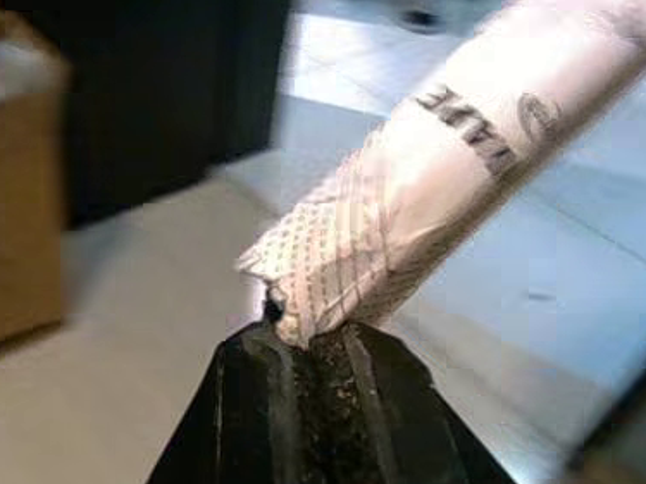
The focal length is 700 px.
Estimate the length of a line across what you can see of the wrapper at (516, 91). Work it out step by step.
True size ≈ 2.2 cm
Endpoints: (468, 39), (566, 145)
Apparent size = sqrt((566 - 468)^2 + (145 - 39)^2) = 144 px
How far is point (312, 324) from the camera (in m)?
0.092
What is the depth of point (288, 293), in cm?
9.4
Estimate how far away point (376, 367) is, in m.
0.079
